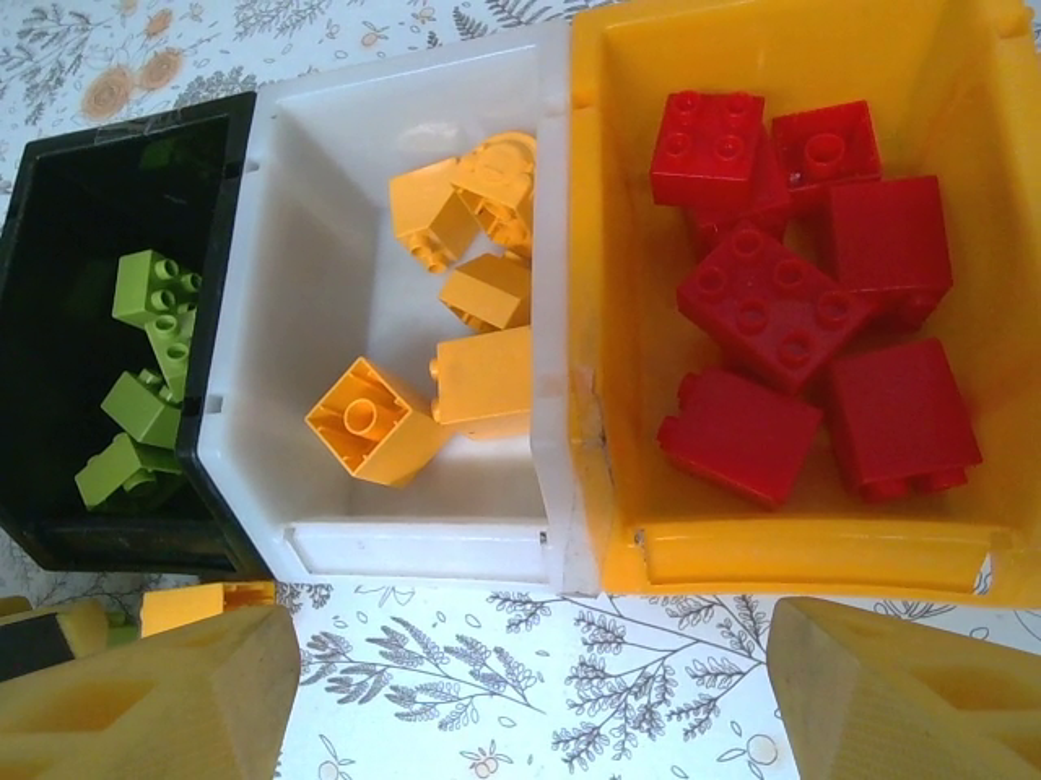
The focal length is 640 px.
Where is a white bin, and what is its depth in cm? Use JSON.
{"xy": [322, 291], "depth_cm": 25.5}
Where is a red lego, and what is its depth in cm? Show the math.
Position in the image: (901, 429)
Endpoints: (886, 349), (915, 489)
Size in pixels = sqrt((915 - 886)**2 + (489 - 349)**2) = 143 px
Actual size ~ 4.3 cm
Distance = focal length * actual size / size in pixels = 640 * 4.3 / 143 = 19.2 cm
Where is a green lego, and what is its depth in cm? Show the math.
Position in the image: (139, 402)
Endpoints: (127, 432), (168, 389)
Size in pixels = sqrt((168 - 127)**2 + (432 - 389)**2) = 59 px
Actual size ~ 2.5 cm
Distance = focal length * actual size / size in pixels = 640 * 2.5 / 59 = 27.1 cm
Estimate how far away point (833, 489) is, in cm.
21.1
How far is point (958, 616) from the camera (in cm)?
19.7
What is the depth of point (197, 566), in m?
0.245
